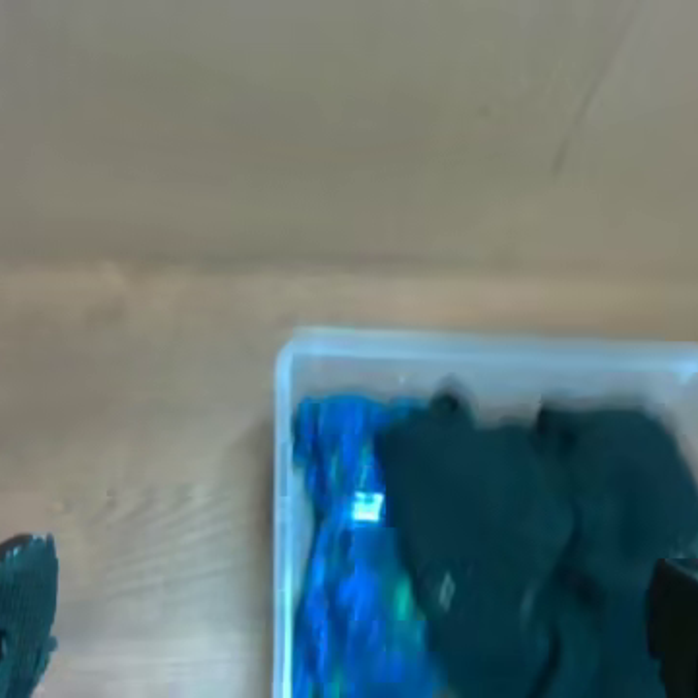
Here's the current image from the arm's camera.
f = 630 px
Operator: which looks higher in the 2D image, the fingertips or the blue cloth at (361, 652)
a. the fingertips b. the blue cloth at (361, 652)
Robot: a
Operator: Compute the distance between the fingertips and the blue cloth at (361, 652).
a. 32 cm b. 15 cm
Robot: a
